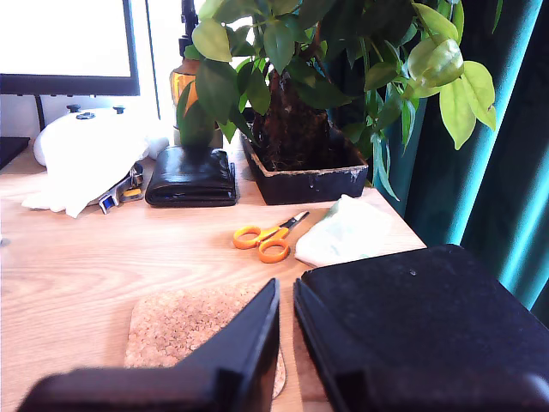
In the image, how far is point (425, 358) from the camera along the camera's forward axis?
23.2 centimetres

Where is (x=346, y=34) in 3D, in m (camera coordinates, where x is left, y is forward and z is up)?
(-0.061, 0.358, 0.156)

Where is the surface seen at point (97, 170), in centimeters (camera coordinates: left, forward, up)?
(18.7, 40.4, 3.7)

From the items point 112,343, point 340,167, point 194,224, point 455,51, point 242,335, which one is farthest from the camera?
point 340,167

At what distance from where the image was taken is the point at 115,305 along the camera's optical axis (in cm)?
29.0

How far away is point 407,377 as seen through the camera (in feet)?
0.183

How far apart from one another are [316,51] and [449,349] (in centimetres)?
27.8

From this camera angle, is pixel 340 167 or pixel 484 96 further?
pixel 340 167

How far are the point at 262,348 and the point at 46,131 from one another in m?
0.435

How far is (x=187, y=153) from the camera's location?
474mm

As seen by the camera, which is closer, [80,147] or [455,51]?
[455,51]

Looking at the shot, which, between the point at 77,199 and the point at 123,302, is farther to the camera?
the point at 77,199

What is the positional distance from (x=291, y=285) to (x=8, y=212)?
292 millimetres

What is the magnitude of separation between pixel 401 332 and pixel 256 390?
0.603ft

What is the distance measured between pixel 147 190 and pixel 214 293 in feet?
0.526

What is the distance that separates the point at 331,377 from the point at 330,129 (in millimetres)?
421

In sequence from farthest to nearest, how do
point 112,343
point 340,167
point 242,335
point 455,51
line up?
point 340,167, point 455,51, point 112,343, point 242,335

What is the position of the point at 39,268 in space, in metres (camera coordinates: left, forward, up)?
(0.196, 0.321, -0.051)

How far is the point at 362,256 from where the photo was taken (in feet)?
1.057

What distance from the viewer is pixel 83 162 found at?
1.340 ft

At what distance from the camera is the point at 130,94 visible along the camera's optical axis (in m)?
0.384

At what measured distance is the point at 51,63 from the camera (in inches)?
14.27

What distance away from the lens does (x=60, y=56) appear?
14.19 inches
